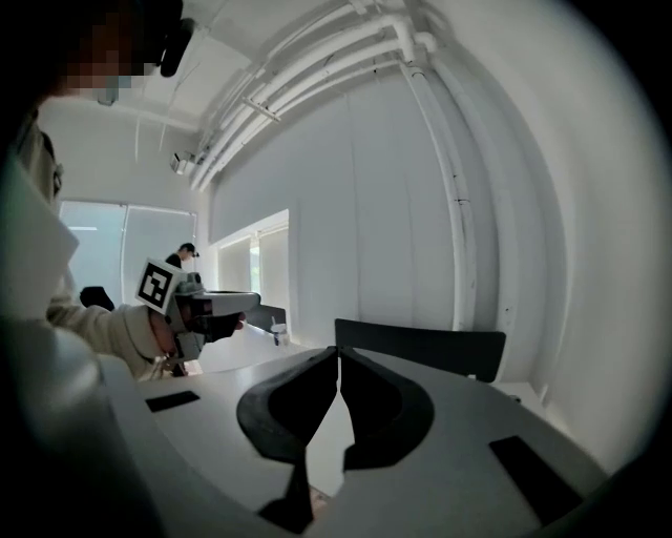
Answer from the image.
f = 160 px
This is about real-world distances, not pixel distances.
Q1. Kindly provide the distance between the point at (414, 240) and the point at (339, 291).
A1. About 51.9 centimetres.

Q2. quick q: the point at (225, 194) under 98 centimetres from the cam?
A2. No.

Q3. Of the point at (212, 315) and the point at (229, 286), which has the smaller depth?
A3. The point at (212, 315).

